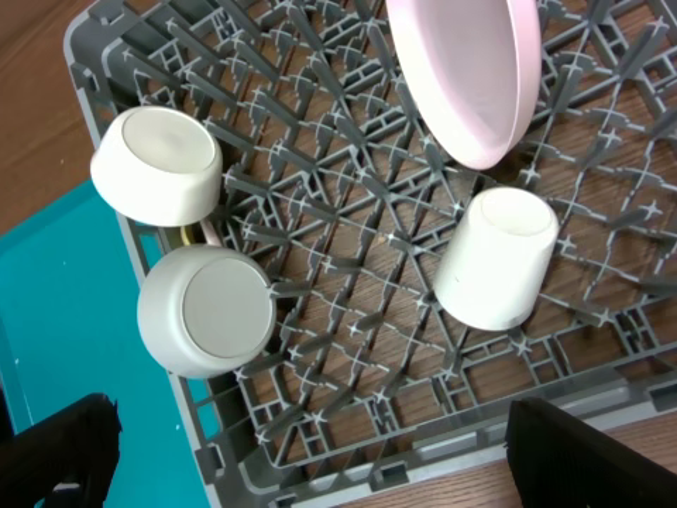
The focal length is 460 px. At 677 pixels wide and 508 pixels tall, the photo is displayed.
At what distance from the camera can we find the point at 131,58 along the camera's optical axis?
1.516 ft

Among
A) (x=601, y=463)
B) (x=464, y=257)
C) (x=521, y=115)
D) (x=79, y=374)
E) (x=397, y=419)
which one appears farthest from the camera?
(x=79, y=374)

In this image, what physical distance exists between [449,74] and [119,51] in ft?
1.114

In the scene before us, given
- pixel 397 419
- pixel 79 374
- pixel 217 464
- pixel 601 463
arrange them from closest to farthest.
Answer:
pixel 601 463, pixel 217 464, pixel 397 419, pixel 79 374

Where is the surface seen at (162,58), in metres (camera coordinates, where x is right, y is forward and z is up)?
(-0.193, 0.491, 0.215)

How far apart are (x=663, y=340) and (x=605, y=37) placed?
0.244 metres

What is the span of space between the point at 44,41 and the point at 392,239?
53.6cm

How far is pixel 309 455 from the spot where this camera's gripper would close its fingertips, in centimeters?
35.6

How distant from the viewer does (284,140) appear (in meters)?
0.419

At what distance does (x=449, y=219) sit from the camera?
0.402 m

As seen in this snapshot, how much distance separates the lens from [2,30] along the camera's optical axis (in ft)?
1.888

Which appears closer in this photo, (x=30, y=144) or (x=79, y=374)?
(x=79, y=374)

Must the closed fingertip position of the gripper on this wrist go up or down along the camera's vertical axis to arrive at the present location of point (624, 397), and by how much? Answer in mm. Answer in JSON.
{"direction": "down", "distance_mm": 59}

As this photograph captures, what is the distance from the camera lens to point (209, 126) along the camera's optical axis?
435mm

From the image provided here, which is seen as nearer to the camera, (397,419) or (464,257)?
(464,257)

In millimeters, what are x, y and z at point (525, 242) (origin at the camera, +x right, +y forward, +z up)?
(114, 287, 7)

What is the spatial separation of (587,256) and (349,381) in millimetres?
224

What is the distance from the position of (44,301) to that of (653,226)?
637 mm

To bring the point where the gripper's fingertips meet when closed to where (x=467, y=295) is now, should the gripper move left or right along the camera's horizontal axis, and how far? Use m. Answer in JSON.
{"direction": "right", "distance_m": 0.094}

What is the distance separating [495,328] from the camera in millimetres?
333

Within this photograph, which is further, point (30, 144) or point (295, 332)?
point (30, 144)

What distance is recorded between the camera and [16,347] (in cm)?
55.9

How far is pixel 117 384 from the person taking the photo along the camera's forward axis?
502 millimetres

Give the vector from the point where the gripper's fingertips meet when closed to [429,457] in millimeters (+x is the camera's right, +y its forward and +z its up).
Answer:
(69, 230, -108)

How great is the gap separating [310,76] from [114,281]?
31.6cm

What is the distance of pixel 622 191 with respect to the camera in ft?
1.213

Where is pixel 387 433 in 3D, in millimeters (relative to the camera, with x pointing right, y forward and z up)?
(42, 400, -155)
